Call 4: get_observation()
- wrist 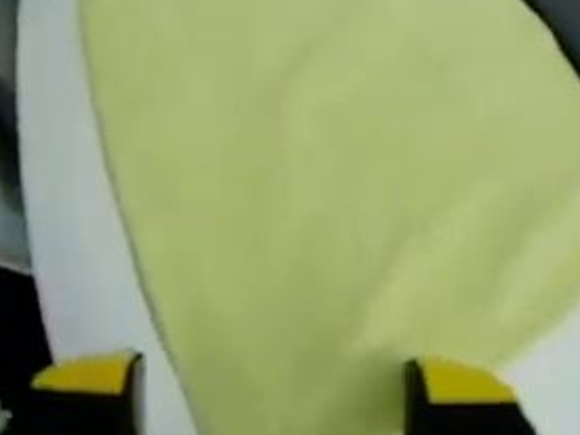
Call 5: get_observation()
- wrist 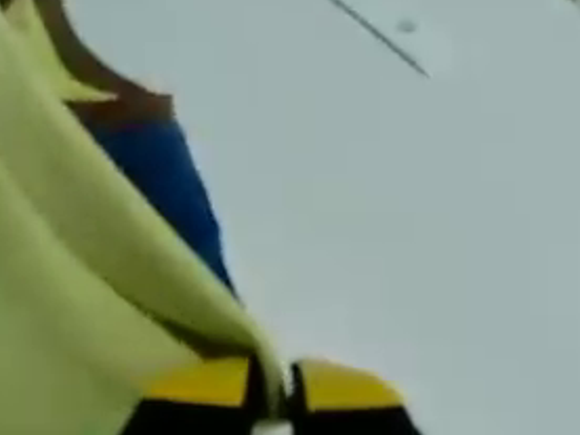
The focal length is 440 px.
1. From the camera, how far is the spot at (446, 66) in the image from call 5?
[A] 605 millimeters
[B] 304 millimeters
B
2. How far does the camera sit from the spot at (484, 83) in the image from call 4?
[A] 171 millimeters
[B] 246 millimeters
A
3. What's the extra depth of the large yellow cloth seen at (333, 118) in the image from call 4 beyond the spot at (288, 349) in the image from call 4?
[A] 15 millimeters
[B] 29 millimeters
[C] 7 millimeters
B
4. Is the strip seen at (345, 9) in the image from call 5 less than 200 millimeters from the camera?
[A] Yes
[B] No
B
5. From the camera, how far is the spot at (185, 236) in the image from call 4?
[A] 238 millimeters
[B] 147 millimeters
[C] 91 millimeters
B
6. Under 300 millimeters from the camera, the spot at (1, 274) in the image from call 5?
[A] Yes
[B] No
A
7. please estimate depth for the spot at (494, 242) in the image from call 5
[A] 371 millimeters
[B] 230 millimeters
B
